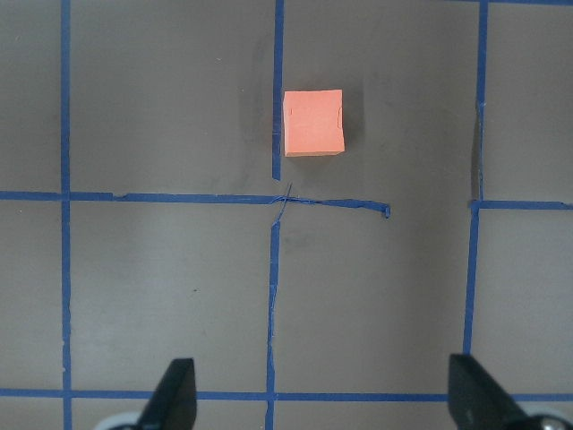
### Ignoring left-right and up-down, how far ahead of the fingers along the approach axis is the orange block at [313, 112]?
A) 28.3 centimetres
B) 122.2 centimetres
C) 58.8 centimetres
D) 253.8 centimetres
A

